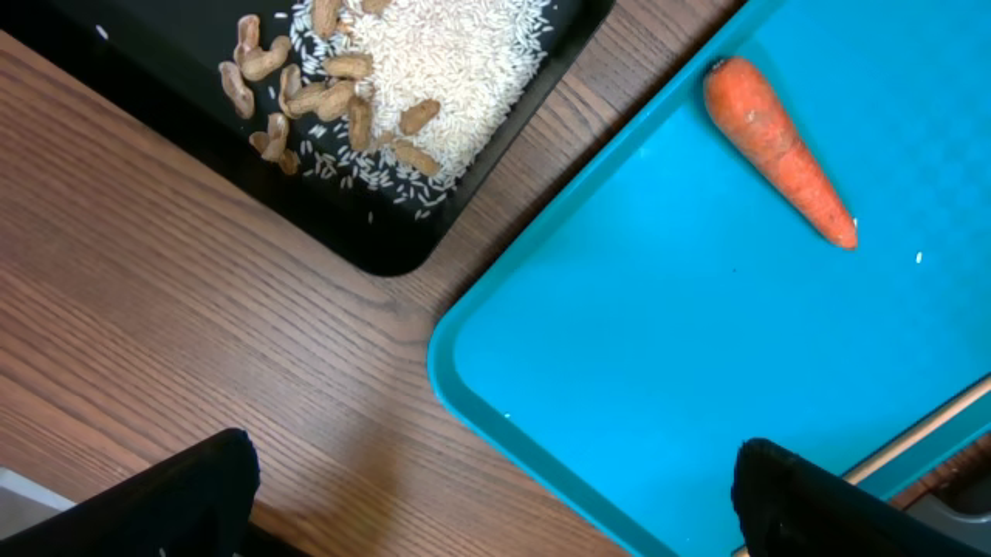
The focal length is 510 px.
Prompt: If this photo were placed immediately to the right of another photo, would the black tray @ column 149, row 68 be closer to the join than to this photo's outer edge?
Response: yes

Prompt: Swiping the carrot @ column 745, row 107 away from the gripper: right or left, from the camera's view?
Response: right

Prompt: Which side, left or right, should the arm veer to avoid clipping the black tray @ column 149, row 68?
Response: right

